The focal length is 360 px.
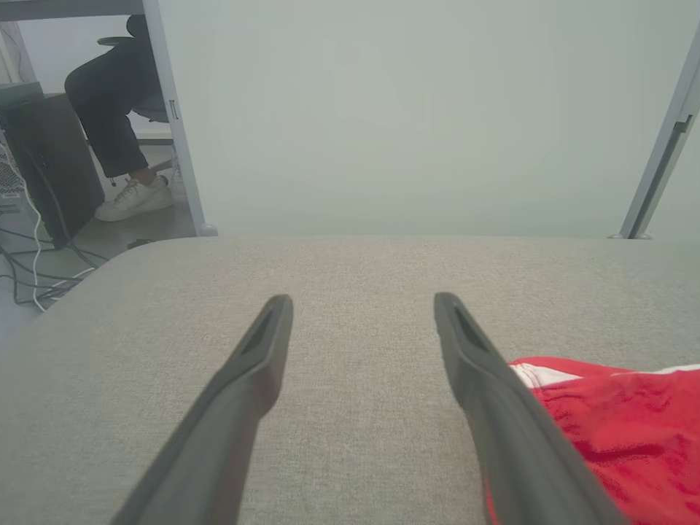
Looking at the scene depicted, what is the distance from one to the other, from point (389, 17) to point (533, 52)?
273 mm

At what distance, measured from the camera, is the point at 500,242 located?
0.475 m

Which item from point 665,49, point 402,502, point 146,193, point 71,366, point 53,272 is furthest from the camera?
point 146,193

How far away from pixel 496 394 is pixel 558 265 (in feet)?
1.352

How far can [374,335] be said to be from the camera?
31.2 cm

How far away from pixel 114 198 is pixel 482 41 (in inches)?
67.26

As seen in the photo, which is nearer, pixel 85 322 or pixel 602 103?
pixel 85 322

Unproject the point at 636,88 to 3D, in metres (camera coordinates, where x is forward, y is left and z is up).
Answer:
(0.664, -0.563, 0.345)

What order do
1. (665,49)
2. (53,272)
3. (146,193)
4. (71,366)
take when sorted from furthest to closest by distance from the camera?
(146,193) → (53,272) → (665,49) → (71,366)

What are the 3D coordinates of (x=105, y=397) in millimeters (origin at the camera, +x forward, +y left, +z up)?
(272, 186, -102)

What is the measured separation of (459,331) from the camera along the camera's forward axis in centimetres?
8.7

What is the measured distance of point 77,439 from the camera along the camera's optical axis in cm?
24.2

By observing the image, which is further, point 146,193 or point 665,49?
point 146,193

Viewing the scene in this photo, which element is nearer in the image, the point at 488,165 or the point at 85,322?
the point at 85,322

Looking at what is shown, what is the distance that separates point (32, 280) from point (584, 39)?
5.452 feet

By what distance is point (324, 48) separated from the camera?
67.3 centimetres

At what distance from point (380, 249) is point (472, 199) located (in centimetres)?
43.2

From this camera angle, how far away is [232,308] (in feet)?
1.167

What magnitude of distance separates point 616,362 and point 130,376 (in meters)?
0.396

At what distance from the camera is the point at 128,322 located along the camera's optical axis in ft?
1.141

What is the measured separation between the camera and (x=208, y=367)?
0.289 metres

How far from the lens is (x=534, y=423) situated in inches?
2.44

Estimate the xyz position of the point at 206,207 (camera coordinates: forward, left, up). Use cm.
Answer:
(87.5, 33.9, 13.1)
